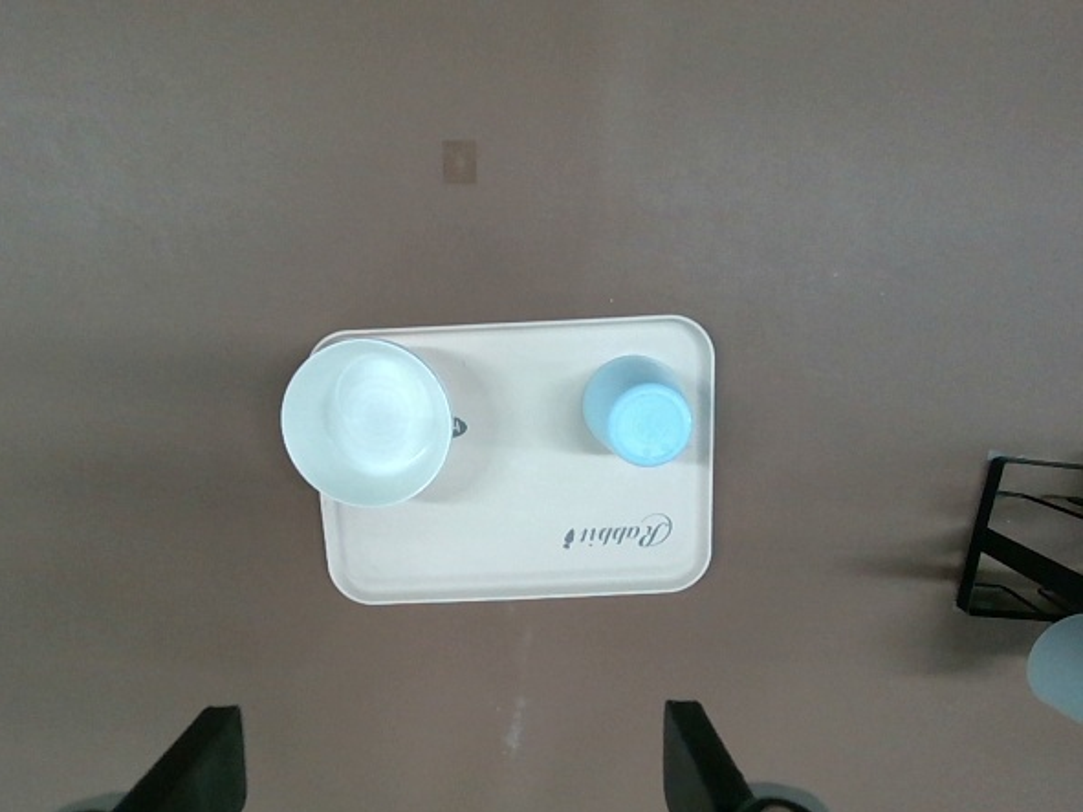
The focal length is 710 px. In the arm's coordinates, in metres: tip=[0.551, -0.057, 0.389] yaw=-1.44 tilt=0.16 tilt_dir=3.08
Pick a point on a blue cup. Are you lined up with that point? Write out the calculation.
Blue cup: at (636, 413)
Spot straight below the gripper: (504, 403)
Gap right in the image ~ 0.085 m
Gap up in the image ~ 0.012 m
Image right, in the arm's axes = (cos(yaw), sin(yaw)) = (cos(-1.44), sin(-1.44)) = (0.130, -0.991)
Image up, in the arm's axes = (-sin(yaw), cos(yaw)) = (0.991, 0.130)
Move = gap right * image right + gap up * image up = 0.085 * (0.130, -0.991) + 0.012 * (0.991, 0.130) = (0.023, -0.083) m
Goal = tip + move = (0.551, -0.057) + (0.023, -0.083) = (0.574, -0.140) m
Distance to move = sqrt(0.023**2 + (-0.083)**2) = 0.086 m
Lined up (within 0.02 m)? 0.086 >= 0.02, so no
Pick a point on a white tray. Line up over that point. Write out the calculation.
White tray: at (526, 486)
Spot straight below the gripper: (504, 403)
Gap right in the image ~ 0.016 m
Gap up in the image ~ -0.067 m
Image right, in the arm's axes = (cos(yaw), sin(yaw)) = (cos(-1.44), sin(-1.44)) = (0.130, -0.991)
Image up, in the arm's axes = (-sin(yaw), cos(yaw)) = (0.991, 0.130)
Move = gap right * image right + gap up * image up = 0.016 * (0.130, -0.991) + (-0.067) * (0.991, 0.130) = (-0.064, -0.025) m
Goal = tip + move = (0.551, -0.057) + (-0.064, -0.025) = (0.487, -0.082) m
Distance to move = sqrt((-0.064)**2 + (-0.025)**2) = 0.069 m
Lined up before moving (within 0.02 m)? 0.069 >= 0.02, so no
